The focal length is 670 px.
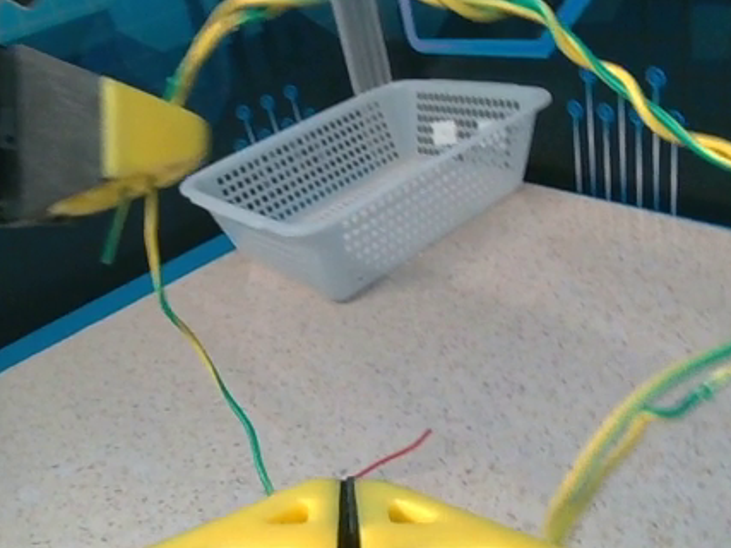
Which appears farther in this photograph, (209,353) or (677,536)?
(209,353)

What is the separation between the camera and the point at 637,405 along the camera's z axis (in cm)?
45.1

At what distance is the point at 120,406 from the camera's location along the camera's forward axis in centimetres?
57.8

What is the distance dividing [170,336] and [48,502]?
0.206 meters

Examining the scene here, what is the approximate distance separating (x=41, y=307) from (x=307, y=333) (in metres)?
0.356

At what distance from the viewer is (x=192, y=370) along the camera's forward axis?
60.4cm

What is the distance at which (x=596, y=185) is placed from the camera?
0.725m

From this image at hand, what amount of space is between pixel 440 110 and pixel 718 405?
51.0 centimetres

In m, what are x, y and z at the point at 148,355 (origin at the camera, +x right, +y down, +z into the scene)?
(-0.210, 0.079, 0.640)

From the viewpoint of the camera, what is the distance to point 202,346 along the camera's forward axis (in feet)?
2.080

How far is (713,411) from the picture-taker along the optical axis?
0.432m

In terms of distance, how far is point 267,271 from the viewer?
0.736 meters

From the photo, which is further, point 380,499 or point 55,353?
point 55,353

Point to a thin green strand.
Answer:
(250, 434)

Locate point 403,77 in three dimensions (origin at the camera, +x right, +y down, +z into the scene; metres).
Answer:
(0.050, -0.265, 0.904)

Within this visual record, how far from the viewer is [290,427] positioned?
50.9 centimetres

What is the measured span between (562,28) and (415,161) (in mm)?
274

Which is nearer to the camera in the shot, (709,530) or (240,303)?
(709,530)
